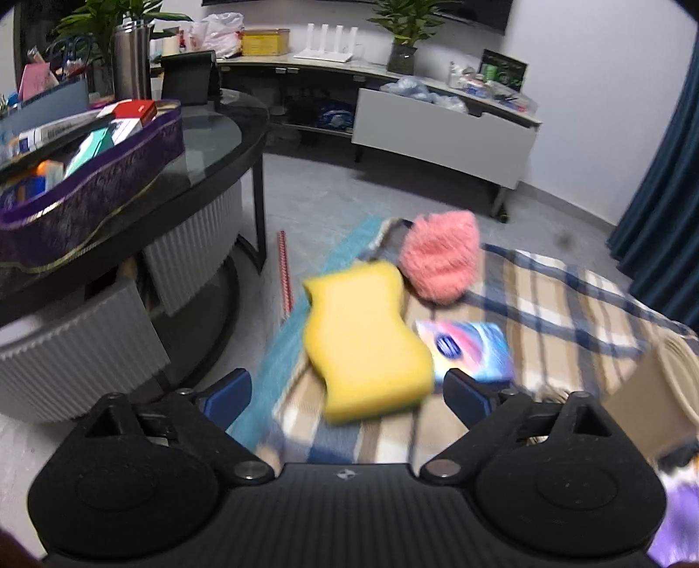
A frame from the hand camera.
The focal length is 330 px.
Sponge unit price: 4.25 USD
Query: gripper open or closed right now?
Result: The gripper is open.
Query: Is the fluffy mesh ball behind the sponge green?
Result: No, the fluffy mesh ball is pink.
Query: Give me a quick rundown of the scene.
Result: A black gripper is facing a plaid cloth with a yellow sponge, a pink mesh puff and a small blue and white pack on it. A round dark glass table with a purple-trimmed container of items is on the left. Behind are a desk with a router and potted plants, and a dark blue curtain hangs on the right.
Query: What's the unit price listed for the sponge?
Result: The sponge's unit price is 4.25 USD.
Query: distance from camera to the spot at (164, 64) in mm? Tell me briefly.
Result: About 415 millimeters.
